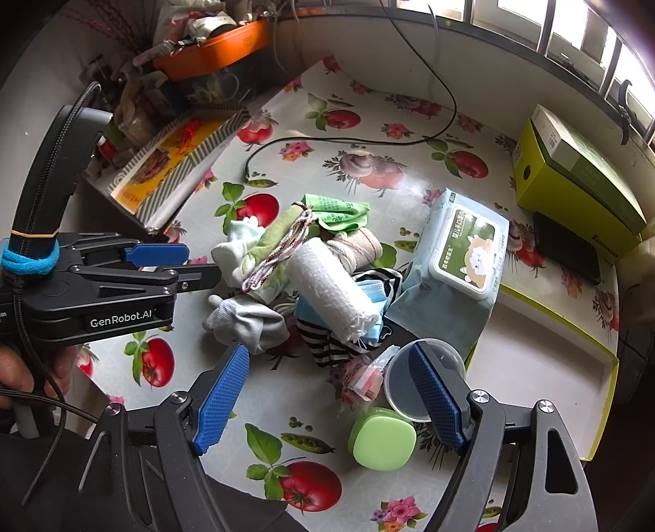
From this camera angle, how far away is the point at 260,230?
11.73 inches

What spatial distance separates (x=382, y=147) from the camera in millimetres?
369

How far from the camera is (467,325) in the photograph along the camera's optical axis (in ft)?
0.68

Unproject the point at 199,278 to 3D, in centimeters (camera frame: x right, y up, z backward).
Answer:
(-8.6, -0.1, -15.5)

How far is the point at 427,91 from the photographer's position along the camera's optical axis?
1.262 feet

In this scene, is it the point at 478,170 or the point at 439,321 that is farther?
the point at 478,170

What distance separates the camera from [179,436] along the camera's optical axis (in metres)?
0.06

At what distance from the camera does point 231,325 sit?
235 millimetres

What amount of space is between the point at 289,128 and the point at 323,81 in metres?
0.15

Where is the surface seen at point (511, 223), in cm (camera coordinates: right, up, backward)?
(27.3, 8.1, -29.4)

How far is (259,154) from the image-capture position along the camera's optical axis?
388mm

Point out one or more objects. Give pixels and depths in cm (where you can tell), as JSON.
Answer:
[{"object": "blue face mask", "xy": [370, 292]}, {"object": "green soap case", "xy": [382, 438], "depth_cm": 16.6}, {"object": "striped cloth", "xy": [327, 348], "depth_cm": 23.9}, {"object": "candy wrapper", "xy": [364, 380], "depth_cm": 18.5}, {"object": "clear round lid", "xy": [410, 387]}]

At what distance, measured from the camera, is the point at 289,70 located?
44.6 centimetres

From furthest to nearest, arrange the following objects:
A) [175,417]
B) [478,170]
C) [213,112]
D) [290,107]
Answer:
[213,112]
[290,107]
[478,170]
[175,417]

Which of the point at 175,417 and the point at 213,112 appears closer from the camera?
the point at 175,417

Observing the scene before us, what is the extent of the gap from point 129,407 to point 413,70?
769 millimetres

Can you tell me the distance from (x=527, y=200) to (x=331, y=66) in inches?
18.65

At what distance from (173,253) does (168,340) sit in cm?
16.3
